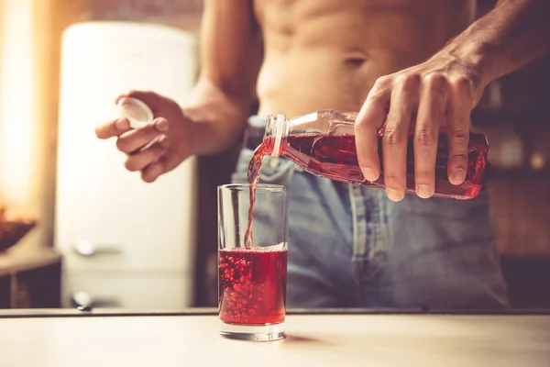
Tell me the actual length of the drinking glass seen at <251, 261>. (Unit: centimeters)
Around 14.2 cm long.
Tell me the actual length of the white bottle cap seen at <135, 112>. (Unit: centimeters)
Around 4.3 cm long.
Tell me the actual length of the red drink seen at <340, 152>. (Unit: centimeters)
Around 21.2 cm long.
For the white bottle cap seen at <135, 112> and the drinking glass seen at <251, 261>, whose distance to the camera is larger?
It's the white bottle cap.
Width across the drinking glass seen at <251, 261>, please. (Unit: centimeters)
6.3 cm wide.
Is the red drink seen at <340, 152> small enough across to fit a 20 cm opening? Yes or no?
yes
